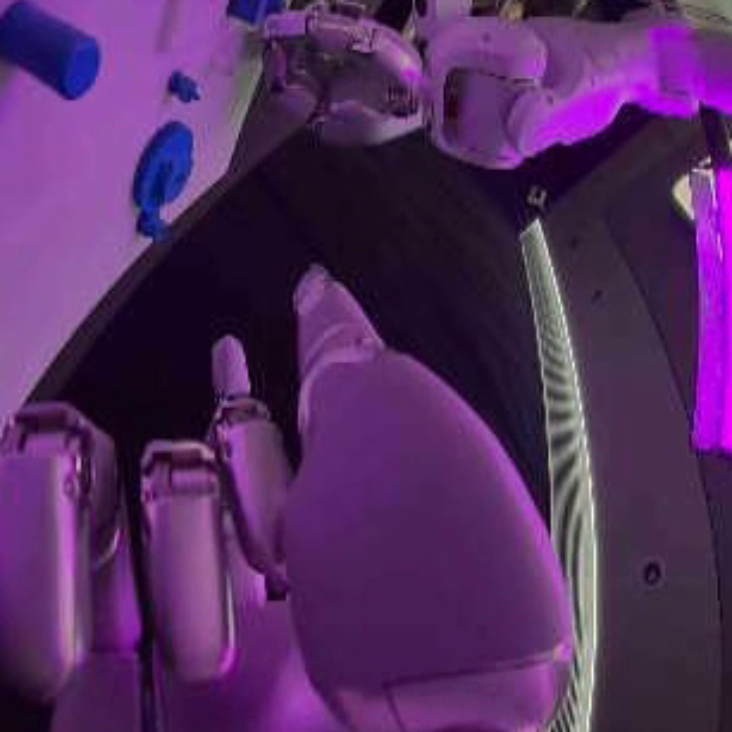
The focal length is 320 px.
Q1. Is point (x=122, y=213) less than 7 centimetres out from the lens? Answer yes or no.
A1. no

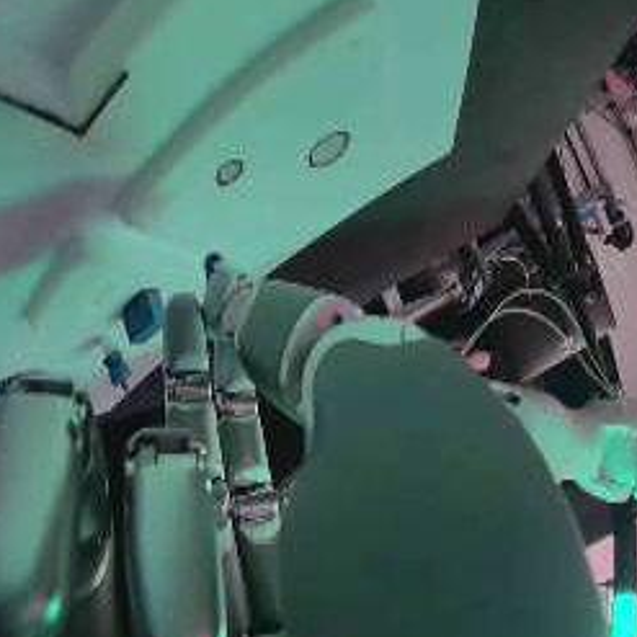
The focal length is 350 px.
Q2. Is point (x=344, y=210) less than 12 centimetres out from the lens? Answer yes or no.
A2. no

